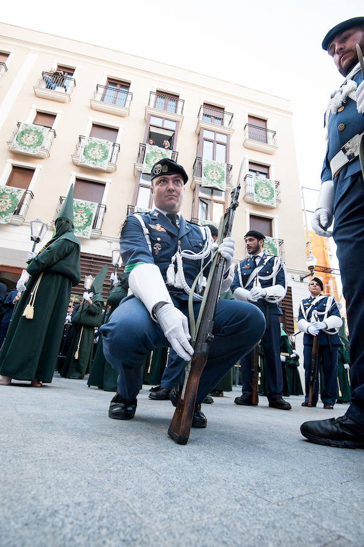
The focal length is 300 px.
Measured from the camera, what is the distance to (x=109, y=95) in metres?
14.6

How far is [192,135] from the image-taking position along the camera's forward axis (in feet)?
49.4

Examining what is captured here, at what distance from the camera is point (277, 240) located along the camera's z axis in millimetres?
13395

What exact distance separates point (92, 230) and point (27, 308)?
8878 millimetres

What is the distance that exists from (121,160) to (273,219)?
24.8 feet

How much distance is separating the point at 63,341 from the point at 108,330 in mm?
6014

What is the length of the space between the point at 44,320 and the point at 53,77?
607 inches

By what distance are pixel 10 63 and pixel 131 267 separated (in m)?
17.9

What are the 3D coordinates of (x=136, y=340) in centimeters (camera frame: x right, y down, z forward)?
(-23, 34, 150)

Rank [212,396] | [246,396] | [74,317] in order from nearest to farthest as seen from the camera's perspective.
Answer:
[246,396], [212,396], [74,317]

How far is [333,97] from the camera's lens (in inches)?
79.0

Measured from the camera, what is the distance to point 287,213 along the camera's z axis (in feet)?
47.4

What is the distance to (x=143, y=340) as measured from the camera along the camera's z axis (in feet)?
4.94

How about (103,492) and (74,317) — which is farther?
(74,317)

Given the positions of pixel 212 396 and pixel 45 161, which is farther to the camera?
pixel 45 161

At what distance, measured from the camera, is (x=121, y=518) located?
21.6 inches

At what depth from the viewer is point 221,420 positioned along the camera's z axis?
2.01 metres

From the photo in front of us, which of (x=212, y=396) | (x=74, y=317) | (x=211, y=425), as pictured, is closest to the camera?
(x=211, y=425)

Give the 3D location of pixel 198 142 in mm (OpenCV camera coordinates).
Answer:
(838, -6463, 14637)

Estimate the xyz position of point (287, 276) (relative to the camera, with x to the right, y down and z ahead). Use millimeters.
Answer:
(4646, 137, 13023)

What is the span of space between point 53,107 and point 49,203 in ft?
17.2

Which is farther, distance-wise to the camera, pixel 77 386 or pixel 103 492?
pixel 77 386

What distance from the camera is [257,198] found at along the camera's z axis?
13.9 metres
